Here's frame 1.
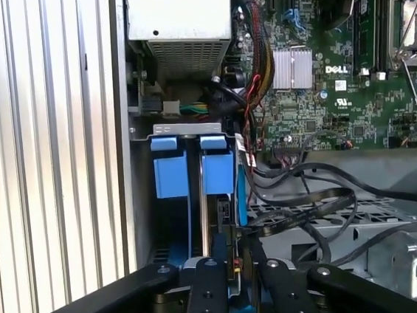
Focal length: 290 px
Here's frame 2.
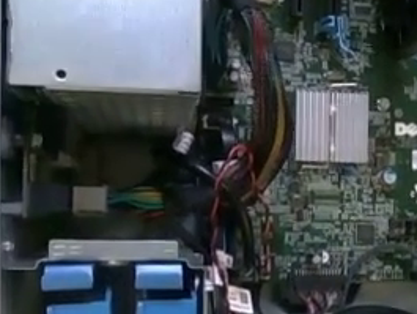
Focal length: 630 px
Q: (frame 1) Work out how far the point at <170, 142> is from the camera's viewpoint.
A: Looks like 18.6 cm.
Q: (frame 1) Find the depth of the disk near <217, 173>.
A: About 19.2 cm.
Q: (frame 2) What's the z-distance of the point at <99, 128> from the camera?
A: Depth: 31.4 cm.
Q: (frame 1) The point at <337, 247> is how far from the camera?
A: Estimated at 26.4 cm.
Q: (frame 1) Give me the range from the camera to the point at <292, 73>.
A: 32.2 cm from the camera.
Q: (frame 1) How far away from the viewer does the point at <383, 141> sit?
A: I'd estimate 34.5 cm.
